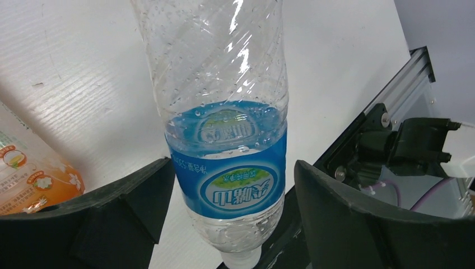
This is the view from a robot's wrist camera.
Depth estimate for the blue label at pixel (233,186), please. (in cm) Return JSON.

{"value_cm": 12.4}

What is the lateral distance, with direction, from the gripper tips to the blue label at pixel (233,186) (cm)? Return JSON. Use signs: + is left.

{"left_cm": -0.1}

